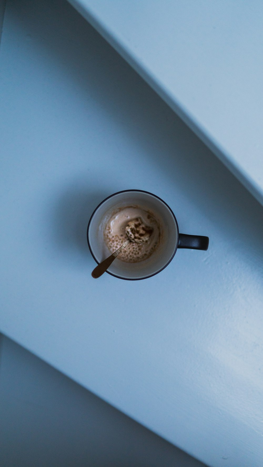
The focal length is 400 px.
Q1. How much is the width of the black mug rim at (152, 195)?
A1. roughly 3.4 in

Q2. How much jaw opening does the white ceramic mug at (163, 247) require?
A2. roughly 3.5 in

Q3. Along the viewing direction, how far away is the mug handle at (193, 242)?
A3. roughly 14.8 in

